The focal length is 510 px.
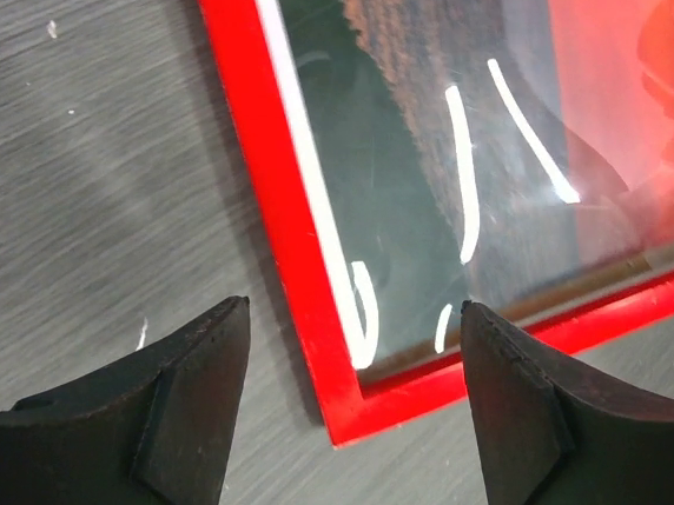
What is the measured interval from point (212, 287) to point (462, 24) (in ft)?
0.560

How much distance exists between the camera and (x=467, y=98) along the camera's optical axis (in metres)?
0.250

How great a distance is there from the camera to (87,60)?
187 mm

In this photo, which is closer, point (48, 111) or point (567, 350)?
point (48, 111)

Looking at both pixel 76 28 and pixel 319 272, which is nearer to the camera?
pixel 76 28

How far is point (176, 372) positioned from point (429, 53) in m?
0.200

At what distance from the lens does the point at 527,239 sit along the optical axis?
0.275m

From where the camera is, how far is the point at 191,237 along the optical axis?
214 millimetres

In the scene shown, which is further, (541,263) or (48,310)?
(541,263)

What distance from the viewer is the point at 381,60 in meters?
0.230

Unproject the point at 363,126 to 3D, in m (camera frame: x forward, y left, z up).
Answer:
(0.231, -0.012, 0.058)

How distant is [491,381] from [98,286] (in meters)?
0.155

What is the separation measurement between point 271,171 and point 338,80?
0.172ft

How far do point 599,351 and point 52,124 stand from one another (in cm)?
36.1

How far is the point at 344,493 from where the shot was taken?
271mm

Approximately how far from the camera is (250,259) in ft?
0.746

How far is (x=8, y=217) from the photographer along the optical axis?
184mm

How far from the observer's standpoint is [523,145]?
26.5cm

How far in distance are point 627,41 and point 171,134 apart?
240 mm

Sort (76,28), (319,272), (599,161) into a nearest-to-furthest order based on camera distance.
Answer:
(76,28) < (319,272) < (599,161)

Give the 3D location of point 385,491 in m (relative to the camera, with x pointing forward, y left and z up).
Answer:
(0.284, -0.028, -0.134)

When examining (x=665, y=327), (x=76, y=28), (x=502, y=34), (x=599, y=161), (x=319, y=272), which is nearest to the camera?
(x=76, y=28)

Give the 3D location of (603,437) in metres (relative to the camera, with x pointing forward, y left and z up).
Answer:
(0.061, -0.033, -0.023)
